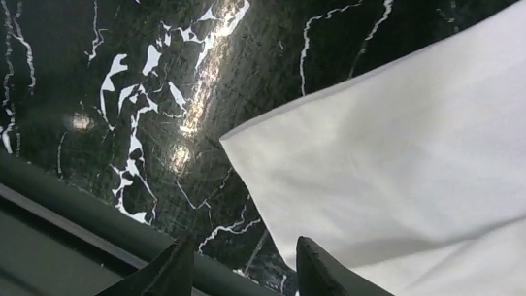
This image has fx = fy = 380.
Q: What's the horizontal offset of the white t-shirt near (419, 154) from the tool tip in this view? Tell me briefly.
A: For the white t-shirt near (419, 154): 7.5 centimetres right.
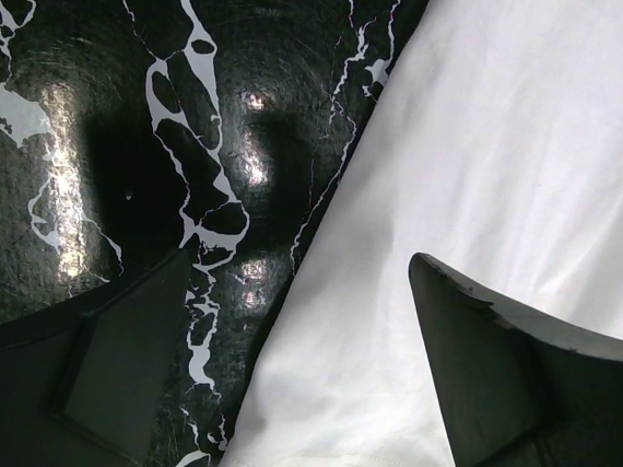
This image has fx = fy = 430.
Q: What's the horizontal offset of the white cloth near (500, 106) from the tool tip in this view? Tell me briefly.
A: For the white cloth near (500, 106): 8.4 centimetres right.
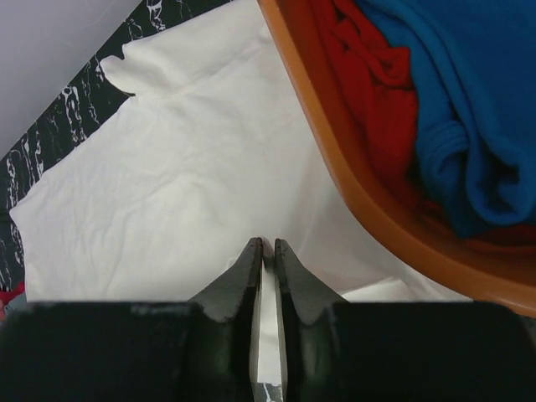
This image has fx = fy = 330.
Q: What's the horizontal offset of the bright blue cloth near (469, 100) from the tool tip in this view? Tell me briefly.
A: For the bright blue cloth near (469, 100): 6.8 centimetres right.
